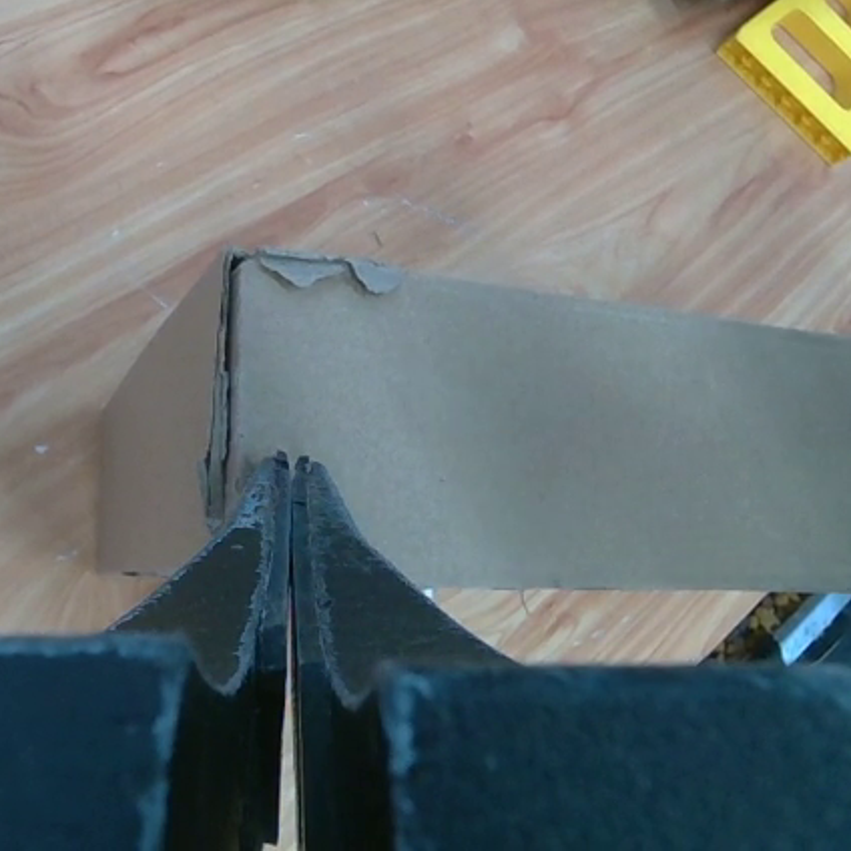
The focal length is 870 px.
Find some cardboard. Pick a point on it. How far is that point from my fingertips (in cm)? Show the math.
Where the fingertips would meet: at (292, 479), depth ~ 14.9 cm
Cardboard: at (564, 440), depth ~ 17.0 cm
Ahead = object depth - fingertip depth = 17.0 - 14.9 = 2.1 cm
Right of the fingertips ~ 5.3 cm
Down from the fingertips ~ -0.5 cm
Distance = sqrt(ahead**2 + right**2 + down**2) = sqrt(2.1**2 + 5.3**2 + (-0.5)**2) = 5.7 cm
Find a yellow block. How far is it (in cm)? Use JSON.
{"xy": [813, 29], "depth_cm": 48.8}
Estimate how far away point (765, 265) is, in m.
0.455
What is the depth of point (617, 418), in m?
0.175
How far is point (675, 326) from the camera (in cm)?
18.6
